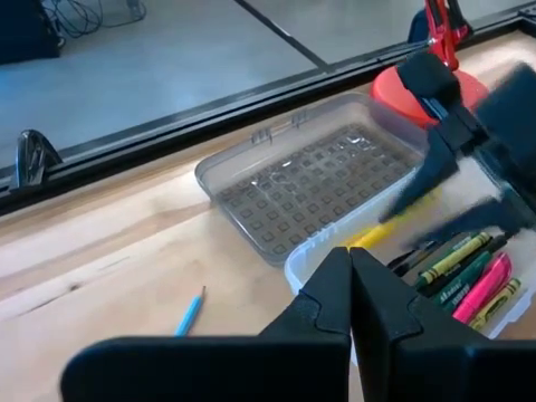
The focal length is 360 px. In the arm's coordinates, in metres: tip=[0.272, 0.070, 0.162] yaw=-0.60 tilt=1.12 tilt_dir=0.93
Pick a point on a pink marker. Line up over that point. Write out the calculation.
Pink marker: pixel (482, 284)
Where the gripper would land: below the image
Error right in the image ≈ 0.127 m
Error up in the image ≈ 0.088 m
Image right, in the arm's axes = (cos(yaw), sin(yaw)) = (cos(-0.60), sin(-0.60)) = (0.825, -0.565)
Image up, in the arm's axes = (-sin(yaw), cos(yaw)) = (0.565, 0.825)
Move = error right × image right + error up × image up = 0.127 × (0.825, -0.565) + 0.088 × (0.565, 0.825) = (0.154, 0.001) m
Target = tip + move = (0.272, 0.070) + (0.154, 0.001) = (0.426, 0.071) m
Distance to move = √(0.154² + 0.001²) = 0.154 m
Lined up to begin with (within 0.02 m)? 0.154 ≥ 0.02, so no
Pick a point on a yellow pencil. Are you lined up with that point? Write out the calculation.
Yellow pencil: pixel (367, 233)
Where the gripper would land: below the image
Error right in the image ≈ 0.040 m
Error up in the image ≈ 0.134 m
Image right, in the arm's axes = (cos(yaw), sin(yaw)) = (cos(-0.60), sin(-0.60)) = (0.825, -0.565)
Image up, in the arm's axes = (-sin(yaw), cos(yaw)) = (0.565, 0.825)
Move = error right × image right + error up × image up = 0.040 × (0.825, -0.565) + 0.134 × (0.565, 0.825) = (0.109, 0.088) m
Target = tip + move = (0.272, 0.070) + (0.109, 0.088) = (0.381, 0.158) m
Distance to move = √(0.109² + 0.088²) = 0.140 m
Lined up (within 0.02 m)? 0.140 ≥ 0.02, so no
